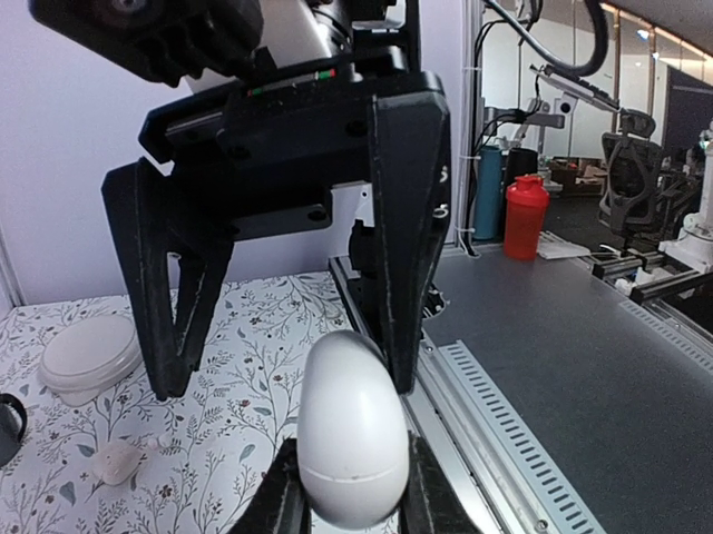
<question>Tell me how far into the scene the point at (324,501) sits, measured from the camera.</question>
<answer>About 0.065 m</answer>
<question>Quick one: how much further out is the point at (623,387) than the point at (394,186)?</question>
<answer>About 0.289 m</answer>
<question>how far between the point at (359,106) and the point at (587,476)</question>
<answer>About 0.386 m</answer>
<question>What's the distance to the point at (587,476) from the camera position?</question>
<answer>About 0.282 m</answer>
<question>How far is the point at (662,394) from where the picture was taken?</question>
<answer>About 0.359 m</answer>
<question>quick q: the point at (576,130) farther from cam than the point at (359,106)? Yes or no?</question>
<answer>Yes</answer>
